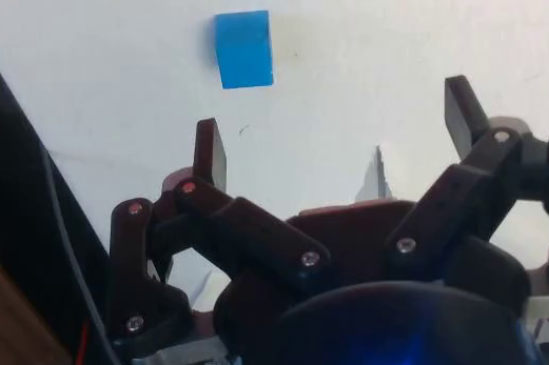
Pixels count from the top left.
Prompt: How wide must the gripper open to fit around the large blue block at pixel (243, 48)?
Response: Roughly 0.052 meters

